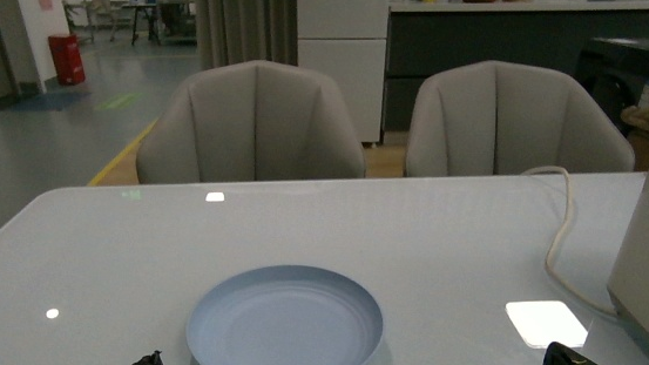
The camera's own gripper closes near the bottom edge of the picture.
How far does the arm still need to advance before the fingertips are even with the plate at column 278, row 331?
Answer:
about 0.305 metres
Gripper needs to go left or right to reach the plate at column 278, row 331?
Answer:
left
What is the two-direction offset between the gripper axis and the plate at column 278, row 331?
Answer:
0.029 metres to the left, 0.250 metres down
